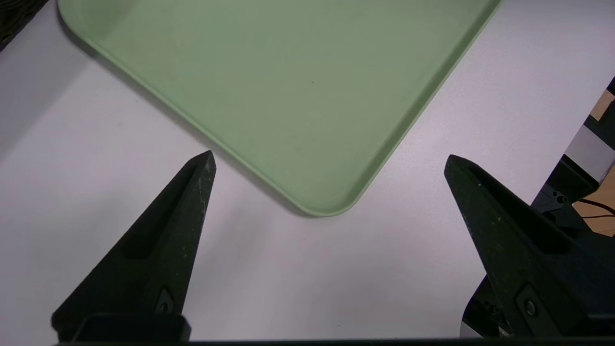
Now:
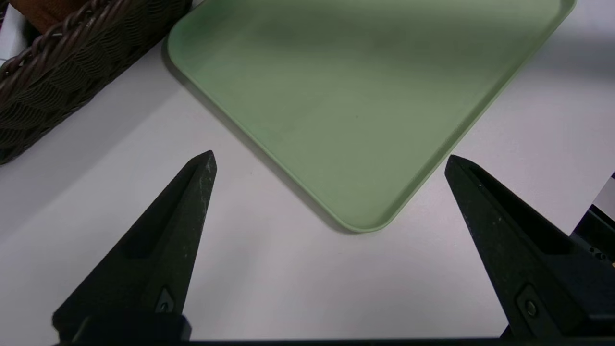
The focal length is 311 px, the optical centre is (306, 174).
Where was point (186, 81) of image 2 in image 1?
[96, 54]
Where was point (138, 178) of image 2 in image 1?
[54, 179]
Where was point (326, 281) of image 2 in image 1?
[291, 271]
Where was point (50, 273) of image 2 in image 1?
out of view
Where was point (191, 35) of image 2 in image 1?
out of view
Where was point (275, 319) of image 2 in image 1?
[238, 317]
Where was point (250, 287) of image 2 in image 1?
[207, 287]
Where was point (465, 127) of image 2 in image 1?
[435, 84]
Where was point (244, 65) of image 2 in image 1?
[168, 25]
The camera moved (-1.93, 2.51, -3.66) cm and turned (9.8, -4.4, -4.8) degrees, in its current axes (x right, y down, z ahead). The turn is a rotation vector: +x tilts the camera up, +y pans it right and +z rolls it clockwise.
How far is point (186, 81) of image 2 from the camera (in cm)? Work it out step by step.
In image 1: (96, 54)
Lens distortion: small
Without the rotation = (96, 54) rotated by (-9.8, 4.4, 4.8) degrees = (146, 101)
Shift in x = 146 − 186 = -40 px
Pixels from centre = 146 − 306 = -160 px
Depth = (focal length × move right − pixels from centre × move ahead) ÷ shift = (311 × (-1.93) − (-160) × (-3.66)) ÷ (-40) = (-600.23 − 585.6) ÷ (-40) = -1185.83 ÷ (-40) = 29.6 cm
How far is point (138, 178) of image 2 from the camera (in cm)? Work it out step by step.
In image 1: (54, 179)
Lens distortion: small
Without the rotation = (54, 179) rotated by (-9.8, 4.4, 4.8) degrees = (87, 212)
Shift in x = 87 − 138 = -51 px
Pixels from centre = 87 − 306 = -219 px
Depth = (focal length × move right − pixels from centre × move ahead) ÷ shift = (311 × (-1.93) − (-219) × (-3.66)) ÷ (-51) = (-600.23 − 801.54) ÷ (-51) = -1401.77 ÷ (-51) = 27.5 cm
